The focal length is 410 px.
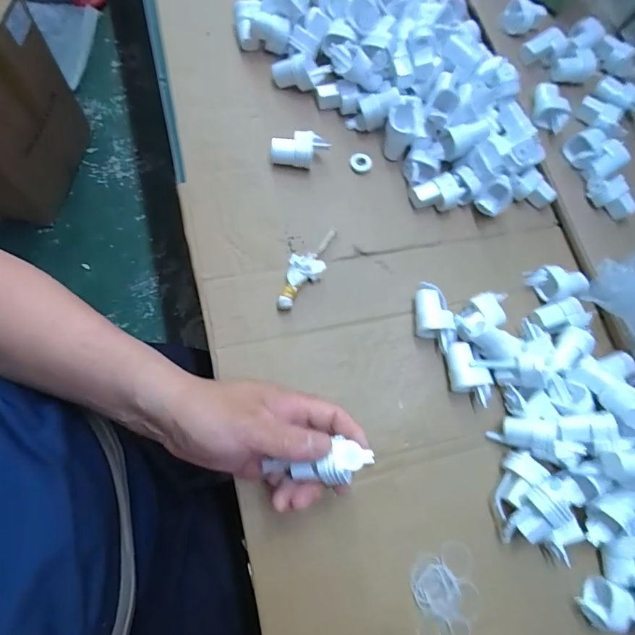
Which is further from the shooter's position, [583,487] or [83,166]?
[83,166]

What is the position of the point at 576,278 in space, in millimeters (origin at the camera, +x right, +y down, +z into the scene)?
(267, -41, 422)

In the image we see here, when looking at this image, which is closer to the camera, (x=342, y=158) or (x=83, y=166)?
(x=342, y=158)

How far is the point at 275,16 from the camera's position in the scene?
0.452 meters

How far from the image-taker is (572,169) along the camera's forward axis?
18.51 inches

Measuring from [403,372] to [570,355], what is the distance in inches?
6.41

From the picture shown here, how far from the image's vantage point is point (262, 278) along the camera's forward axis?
1.352ft

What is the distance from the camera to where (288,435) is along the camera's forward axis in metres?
0.288

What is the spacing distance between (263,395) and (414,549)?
0.205m

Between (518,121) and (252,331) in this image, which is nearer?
(252,331)

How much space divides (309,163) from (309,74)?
108mm

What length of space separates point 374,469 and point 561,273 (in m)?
0.278

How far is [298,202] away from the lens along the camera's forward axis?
1.430ft

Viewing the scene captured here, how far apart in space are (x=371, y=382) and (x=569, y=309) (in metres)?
0.222

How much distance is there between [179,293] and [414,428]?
897mm

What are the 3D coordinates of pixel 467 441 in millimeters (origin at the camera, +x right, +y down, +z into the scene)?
(145, 120, 395)

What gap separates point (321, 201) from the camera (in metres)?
0.443

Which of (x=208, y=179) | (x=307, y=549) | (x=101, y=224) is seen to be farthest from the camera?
(x=101, y=224)

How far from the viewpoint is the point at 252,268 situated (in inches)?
16.23

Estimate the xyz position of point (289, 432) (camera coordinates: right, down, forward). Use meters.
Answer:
(-0.020, 0.083, 0.292)

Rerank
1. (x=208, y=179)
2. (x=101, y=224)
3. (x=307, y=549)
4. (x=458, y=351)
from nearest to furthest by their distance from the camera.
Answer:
(x=307, y=549) → (x=458, y=351) → (x=208, y=179) → (x=101, y=224)

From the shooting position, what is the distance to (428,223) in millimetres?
459

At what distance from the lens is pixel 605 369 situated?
0.409 metres
